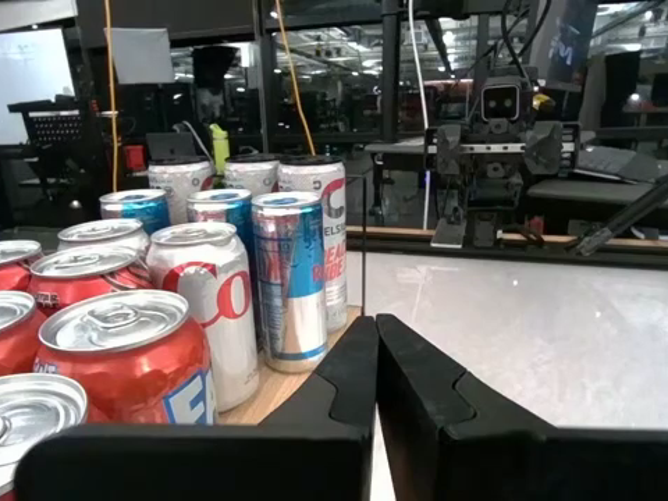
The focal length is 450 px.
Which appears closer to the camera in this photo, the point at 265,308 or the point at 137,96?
the point at 265,308

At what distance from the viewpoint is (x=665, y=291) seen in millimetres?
572

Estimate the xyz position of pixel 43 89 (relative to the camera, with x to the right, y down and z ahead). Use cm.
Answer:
(-209.8, -116.1, 320.5)

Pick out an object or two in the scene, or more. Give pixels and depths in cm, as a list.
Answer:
- cans (131,350): 15.5 cm

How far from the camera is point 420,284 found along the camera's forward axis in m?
0.618

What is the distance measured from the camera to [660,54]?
3.131m

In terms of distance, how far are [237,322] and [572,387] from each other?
0.983ft

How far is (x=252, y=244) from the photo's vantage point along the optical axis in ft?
1.175

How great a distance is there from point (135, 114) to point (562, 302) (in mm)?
3101

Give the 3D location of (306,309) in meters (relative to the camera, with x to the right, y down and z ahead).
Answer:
(-0.021, 0.046, 0.348)

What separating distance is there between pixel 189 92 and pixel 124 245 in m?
3.235

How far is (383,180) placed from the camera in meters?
1.391

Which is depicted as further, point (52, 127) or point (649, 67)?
point (649, 67)

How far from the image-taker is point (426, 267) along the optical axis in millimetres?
674

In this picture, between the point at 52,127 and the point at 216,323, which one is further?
the point at 52,127

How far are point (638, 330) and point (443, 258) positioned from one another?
28.6 cm

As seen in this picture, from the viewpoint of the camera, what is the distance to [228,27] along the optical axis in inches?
120.99

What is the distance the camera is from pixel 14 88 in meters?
3.235
